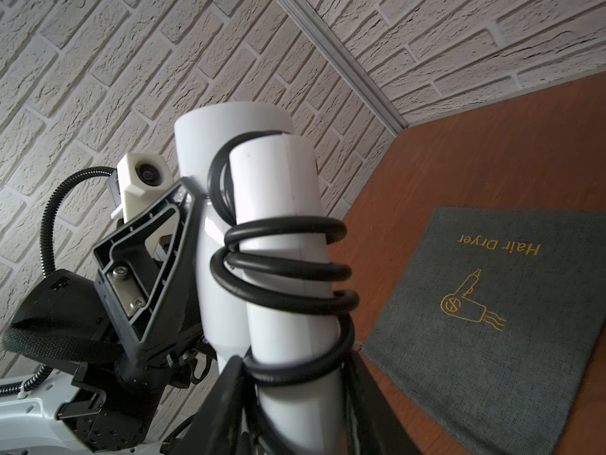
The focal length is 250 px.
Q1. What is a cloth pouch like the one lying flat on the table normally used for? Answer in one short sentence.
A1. It is normally used for storing or carrying something.

Q2. Report the depth value at the point at (452,238).
A2. 366 millimeters

Q3. Could you check if the spot seen at (277,189) is closer to the camera than 35 millimeters?
A3. No

Q4. Report the depth value at the gold drawing seen at (470,303).
A4. 298 millimeters

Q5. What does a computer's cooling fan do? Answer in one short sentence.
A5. It moves air through the computer to carry heat away from its parts.

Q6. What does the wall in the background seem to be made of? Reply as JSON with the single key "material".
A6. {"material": "white brick"}

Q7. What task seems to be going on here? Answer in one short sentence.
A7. A robot seems to be handling a white appliance with its black cord wrapped around it, perhaps to put it in the bag.

